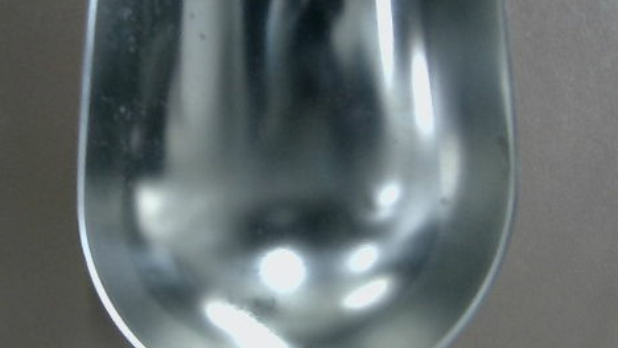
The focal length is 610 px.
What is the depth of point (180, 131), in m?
0.165
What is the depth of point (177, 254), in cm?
16.4
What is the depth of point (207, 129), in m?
0.165
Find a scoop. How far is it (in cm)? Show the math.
Location: (297, 167)
Edges: (79, 201), (513, 201)
Apparent size = 513 − 79 = 434 px
Physical size ≈ 11.9 cm
Distance from the camera = focal length × physical size / apparent size = 610 × 11.9 / 434 = 16.7 cm
